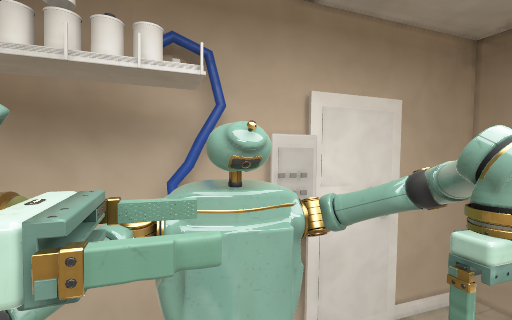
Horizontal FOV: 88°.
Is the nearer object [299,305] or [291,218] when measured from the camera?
[291,218]

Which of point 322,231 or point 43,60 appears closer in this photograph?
point 322,231

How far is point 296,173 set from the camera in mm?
1951

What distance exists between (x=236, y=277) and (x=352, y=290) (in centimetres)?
194.5

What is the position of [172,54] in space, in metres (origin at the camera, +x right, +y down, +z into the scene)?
(-0.545, -0.688, 1.742)

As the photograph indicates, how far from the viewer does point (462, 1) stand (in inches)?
79.85

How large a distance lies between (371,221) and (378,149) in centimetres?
60.6

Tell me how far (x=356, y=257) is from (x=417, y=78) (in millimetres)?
1717

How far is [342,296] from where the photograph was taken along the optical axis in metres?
2.167

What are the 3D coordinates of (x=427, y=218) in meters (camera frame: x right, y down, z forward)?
(1.662, 0.567, 2.588)

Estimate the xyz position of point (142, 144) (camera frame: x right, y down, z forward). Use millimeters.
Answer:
(-724, -99, 1703)

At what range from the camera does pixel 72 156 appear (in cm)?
157.7

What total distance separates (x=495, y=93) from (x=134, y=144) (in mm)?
3245

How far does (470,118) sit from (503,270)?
10.348 ft

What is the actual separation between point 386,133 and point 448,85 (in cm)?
99.7

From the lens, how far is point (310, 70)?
6.859 feet

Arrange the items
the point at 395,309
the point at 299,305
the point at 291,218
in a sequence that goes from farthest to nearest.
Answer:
the point at 395,309 → the point at 299,305 → the point at 291,218

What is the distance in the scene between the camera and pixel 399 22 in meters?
2.371

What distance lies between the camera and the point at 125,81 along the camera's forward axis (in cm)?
129.6

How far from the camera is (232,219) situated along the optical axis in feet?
2.124

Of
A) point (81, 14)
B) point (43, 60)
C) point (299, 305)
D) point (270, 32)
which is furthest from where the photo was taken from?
point (299, 305)

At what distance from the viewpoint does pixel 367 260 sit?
7.350 feet

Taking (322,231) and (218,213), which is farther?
(322,231)
